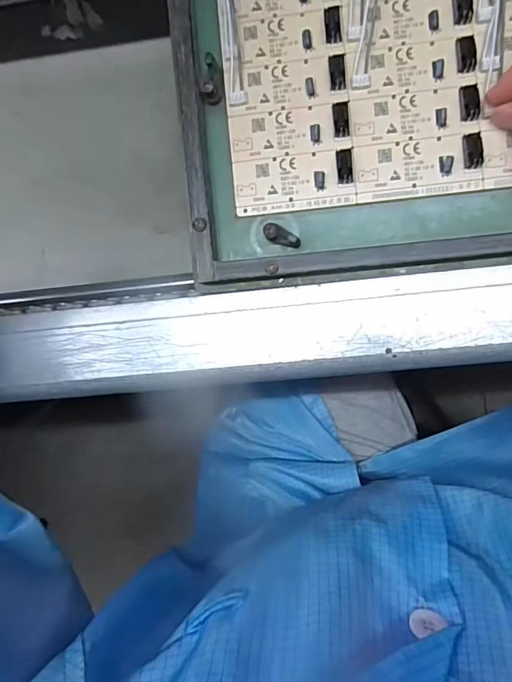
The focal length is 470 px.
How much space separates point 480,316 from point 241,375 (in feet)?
0.42

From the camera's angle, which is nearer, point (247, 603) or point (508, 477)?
point (247, 603)

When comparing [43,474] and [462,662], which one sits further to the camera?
[43,474]

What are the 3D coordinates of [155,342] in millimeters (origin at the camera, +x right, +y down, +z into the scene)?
(-53, 1, 258)

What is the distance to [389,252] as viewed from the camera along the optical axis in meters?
0.23

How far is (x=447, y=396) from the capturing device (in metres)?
0.97

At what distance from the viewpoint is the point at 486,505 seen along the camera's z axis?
30.2 cm

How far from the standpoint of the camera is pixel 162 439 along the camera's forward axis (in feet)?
3.83

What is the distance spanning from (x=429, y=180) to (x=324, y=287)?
78mm

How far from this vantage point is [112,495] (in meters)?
1.16

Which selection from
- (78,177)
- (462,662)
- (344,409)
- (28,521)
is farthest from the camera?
(344,409)

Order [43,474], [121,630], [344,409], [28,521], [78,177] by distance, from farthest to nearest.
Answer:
[43,474], [344,409], [78,177], [28,521], [121,630]

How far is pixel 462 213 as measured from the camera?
234 mm

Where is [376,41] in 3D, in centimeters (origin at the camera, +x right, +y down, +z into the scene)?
(6.3, -15.6, 23.8)

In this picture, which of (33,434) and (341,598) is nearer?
(341,598)

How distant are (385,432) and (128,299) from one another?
314mm

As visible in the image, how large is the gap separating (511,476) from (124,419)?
94.7 centimetres

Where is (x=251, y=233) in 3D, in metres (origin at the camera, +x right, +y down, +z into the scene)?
(-0.001, -0.059, 0.258)

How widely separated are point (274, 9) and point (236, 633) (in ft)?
1.03

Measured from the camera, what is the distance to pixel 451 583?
0.26 m

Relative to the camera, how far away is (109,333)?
26.5 cm

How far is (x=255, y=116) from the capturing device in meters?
0.25

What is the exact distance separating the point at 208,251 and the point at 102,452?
3.420ft
